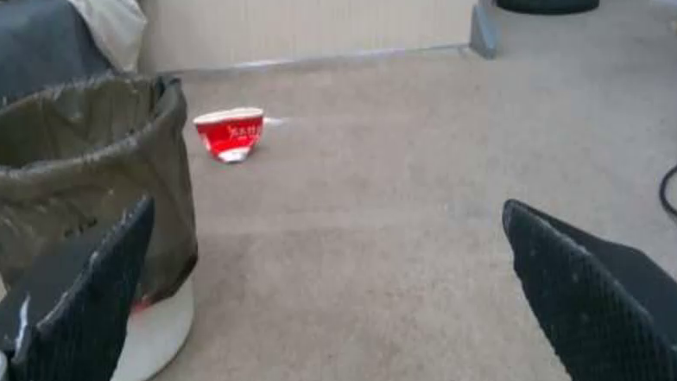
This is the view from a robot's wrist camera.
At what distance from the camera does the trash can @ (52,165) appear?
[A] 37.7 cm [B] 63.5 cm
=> A
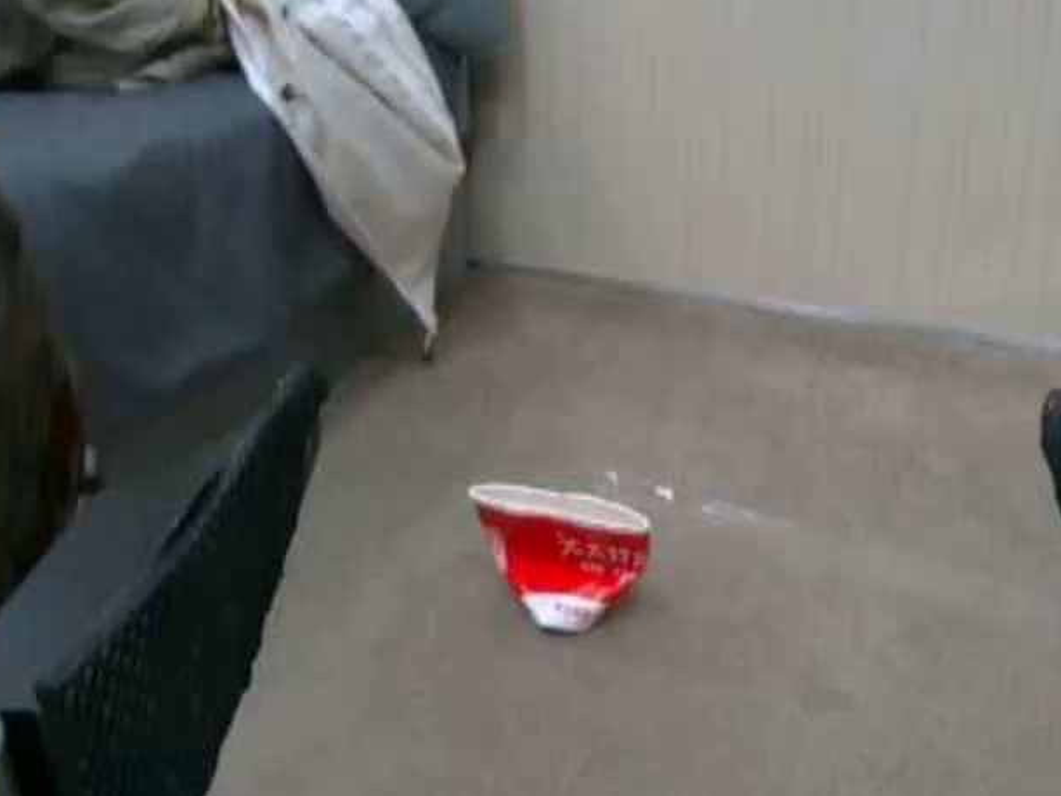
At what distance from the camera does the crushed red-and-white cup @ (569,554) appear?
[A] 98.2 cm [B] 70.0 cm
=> B
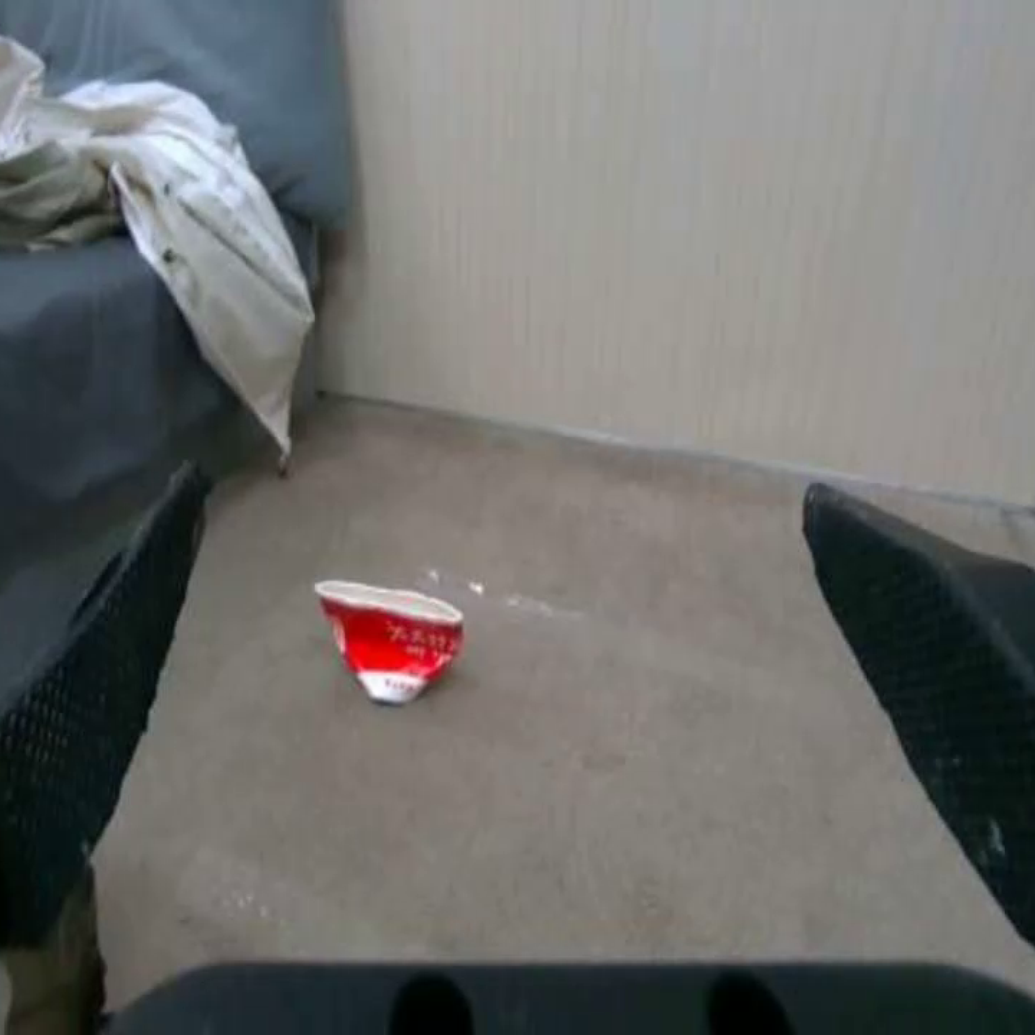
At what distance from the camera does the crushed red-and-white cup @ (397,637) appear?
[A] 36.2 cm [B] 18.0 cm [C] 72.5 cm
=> C
